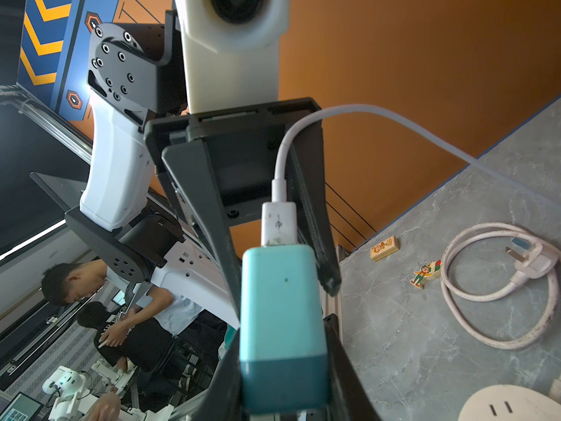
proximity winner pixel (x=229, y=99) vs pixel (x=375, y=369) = pixel (x=229, y=99)
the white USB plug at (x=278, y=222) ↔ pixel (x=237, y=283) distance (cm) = 2.9
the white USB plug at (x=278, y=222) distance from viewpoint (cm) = 9.3
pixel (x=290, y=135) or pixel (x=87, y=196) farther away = pixel (x=87, y=196)
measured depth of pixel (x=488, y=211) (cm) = 36.4
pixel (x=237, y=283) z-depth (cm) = 9.6
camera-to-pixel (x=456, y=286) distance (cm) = 33.5
